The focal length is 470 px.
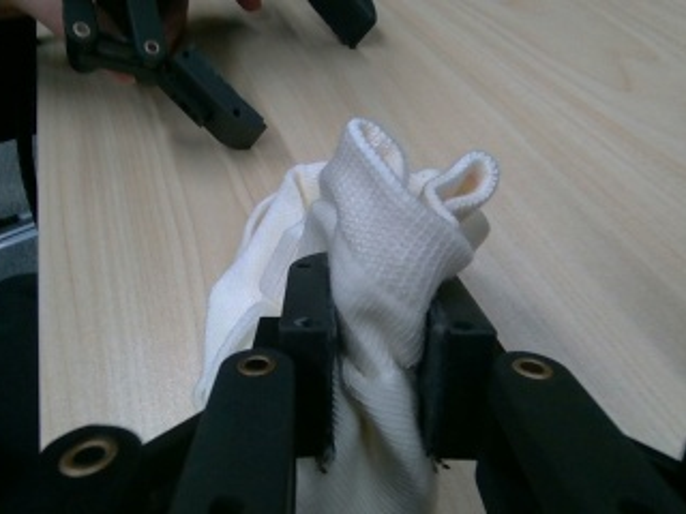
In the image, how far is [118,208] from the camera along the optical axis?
184 millimetres

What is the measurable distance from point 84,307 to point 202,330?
0.154 feet

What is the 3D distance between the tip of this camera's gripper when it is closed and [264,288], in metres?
0.023

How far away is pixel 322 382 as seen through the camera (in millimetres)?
74

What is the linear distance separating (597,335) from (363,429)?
0.266 feet

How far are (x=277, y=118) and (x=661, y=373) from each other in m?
0.165

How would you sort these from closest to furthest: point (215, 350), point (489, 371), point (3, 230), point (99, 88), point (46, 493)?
point (46, 493), point (489, 371), point (215, 350), point (99, 88), point (3, 230)

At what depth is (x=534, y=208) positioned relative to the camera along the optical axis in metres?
0.158

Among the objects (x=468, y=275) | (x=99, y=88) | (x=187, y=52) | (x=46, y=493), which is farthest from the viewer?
(x=99, y=88)

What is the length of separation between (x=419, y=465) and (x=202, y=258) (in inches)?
4.32

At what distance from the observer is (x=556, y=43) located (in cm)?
20.8

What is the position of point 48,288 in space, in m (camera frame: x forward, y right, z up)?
(0.164, -0.108, -0.011)

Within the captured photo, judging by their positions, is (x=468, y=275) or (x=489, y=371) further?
(x=468, y=275)

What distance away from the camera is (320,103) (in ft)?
0.677

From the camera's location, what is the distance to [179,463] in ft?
0.205

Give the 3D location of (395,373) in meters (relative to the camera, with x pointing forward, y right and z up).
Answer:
(0.083, 0.009, -0.021)

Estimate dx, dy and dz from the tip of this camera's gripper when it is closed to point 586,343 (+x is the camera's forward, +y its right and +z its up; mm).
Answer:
(17, 63, -17)

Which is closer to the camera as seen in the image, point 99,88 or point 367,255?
point 367,255

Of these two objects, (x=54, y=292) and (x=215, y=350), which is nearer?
(x=215, y=350)

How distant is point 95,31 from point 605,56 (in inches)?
7.87

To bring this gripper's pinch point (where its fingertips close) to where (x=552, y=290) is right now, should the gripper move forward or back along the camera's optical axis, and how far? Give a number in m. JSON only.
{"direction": "forward", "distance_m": 0.027}

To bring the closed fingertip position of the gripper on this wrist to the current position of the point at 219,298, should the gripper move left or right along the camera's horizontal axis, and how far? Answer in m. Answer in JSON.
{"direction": "left", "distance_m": 0.035}

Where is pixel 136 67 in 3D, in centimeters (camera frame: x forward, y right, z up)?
(16.6, -7.6, 6.9)

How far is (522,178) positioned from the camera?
0.544 ft

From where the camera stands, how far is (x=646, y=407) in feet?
0.388

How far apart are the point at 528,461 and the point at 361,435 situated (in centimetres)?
3.3

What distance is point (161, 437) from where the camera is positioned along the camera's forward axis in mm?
64
